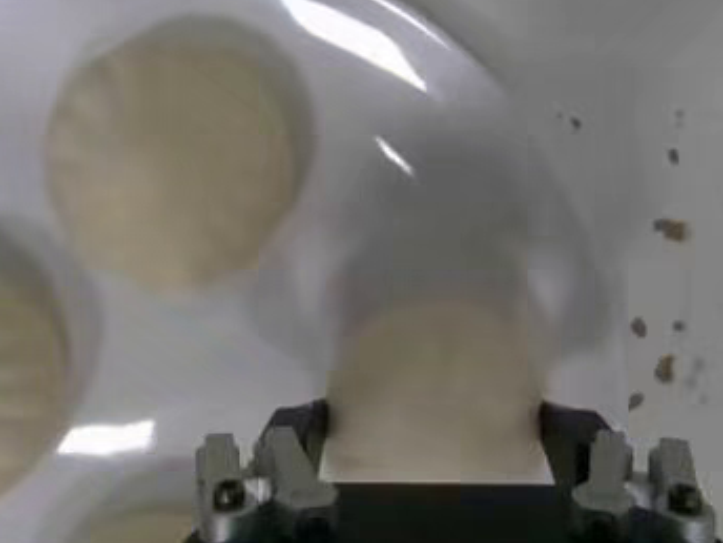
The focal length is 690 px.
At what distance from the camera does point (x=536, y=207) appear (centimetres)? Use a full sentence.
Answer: The estimated depth of point (x=536, y=207) from the camera is 25.4 centimetres.
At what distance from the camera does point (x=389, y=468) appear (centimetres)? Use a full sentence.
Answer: The estimated depth of point (x=389, y=468) from the camera is 23.1 centimetres.
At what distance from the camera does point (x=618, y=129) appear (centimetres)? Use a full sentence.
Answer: The estimated depth of point (x=618, y=129) from the camera is 27.2 centimetres.
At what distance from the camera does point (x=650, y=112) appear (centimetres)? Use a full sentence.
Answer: The estimated depth of point (x=650, y=112) from the camera is 27.4 centimetres.
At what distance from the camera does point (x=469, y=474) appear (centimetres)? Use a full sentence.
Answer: The estimated depth of point (x=469, y=474) from the camera is 22.8 centimetres.
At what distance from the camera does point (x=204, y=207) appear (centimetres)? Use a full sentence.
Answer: The estimated depth of point (x=204, y=207) from the camera is 25.0 centimetres.
